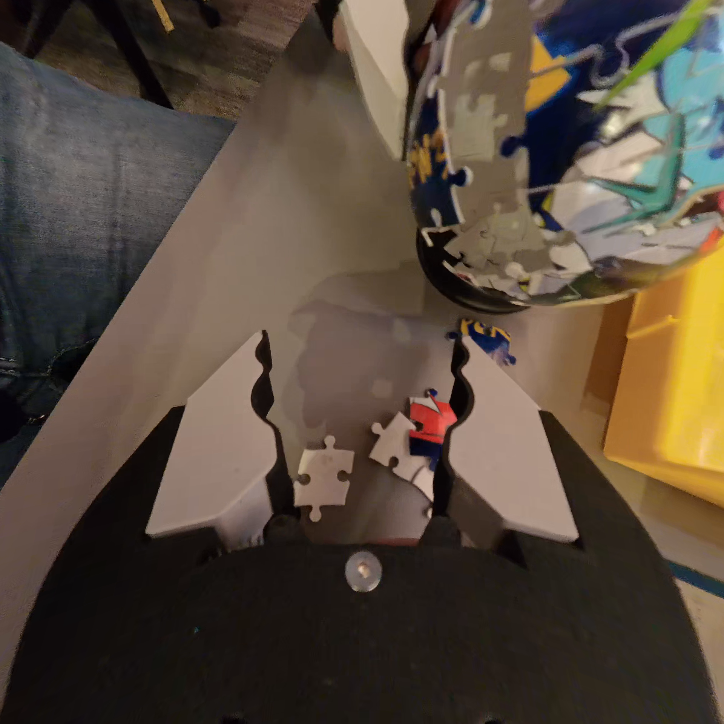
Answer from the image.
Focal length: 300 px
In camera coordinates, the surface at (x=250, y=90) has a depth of 1088 mm.
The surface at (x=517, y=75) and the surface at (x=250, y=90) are 1422 mm apart.
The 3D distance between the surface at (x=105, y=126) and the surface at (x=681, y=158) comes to 354 mm.
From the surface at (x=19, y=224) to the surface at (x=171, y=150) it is 122 mm.
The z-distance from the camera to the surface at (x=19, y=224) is 218 mm.
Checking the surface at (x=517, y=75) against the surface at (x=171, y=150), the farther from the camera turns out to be the surface at (x=171, y=150).
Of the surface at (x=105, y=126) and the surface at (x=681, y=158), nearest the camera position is the surface at (x=681, y=158).
